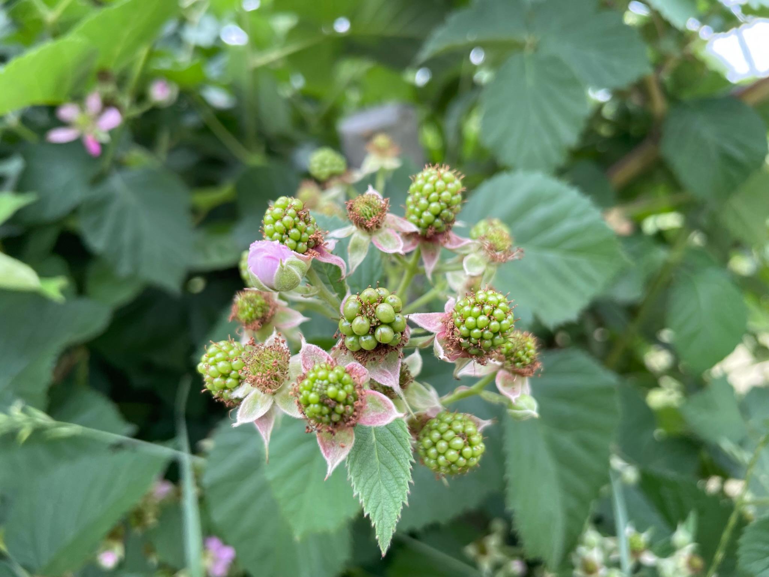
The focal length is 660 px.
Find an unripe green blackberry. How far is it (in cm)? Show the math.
Pixel: (435, 200)
Opposite edges: (424, 235), (444, 166)
Size in the image = √((444 - 424)² + (235 - 166)²) = 72 px
True size ≈ 1.6 cm
Distance from the camera = focal length × true size / size in the image = 660 × 1.6 / 72 = 14.7 cm
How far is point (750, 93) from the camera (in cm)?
27.8
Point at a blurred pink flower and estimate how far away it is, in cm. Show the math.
Pixel: (86, 124)
Opposite edges: (45, 135), (121, 115)
Size in the image = √((121 - 45)² + (135 - 115)²) = 79 px
True size ≈ 3.0 cm
Distance from the camera = focal length × true size / size in the image = 660 × 3.0 / 79 = 25.1 cm
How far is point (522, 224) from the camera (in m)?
0.225
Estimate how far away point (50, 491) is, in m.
0.216
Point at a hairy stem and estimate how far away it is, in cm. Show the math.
Pixel: (468, 390)
Opposite edges: (442, 403), (496, 374)
Size in the image = √((496 - 442)² + (403 - 374)²) = 61 px
True size ≈ 1.4 cm
Distance from the camera = focal length × true size / size in the image = 660 × 1.4 / 61 = 15.1 cm
